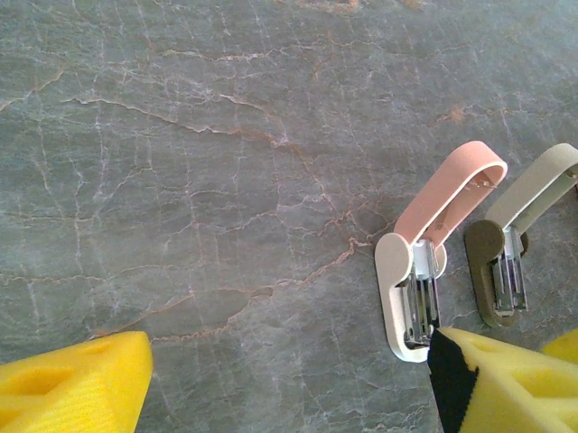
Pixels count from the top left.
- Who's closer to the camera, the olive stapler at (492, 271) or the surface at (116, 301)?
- The surface at (116, 301).
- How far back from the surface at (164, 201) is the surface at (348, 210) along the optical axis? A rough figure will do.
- 0.04 m.
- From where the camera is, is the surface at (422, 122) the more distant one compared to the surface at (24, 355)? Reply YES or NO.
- YES.
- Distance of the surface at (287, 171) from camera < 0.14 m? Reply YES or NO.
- NO.
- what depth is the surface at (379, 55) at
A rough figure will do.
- 0.25 m.
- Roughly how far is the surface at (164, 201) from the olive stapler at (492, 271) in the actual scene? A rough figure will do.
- 0.20 m.
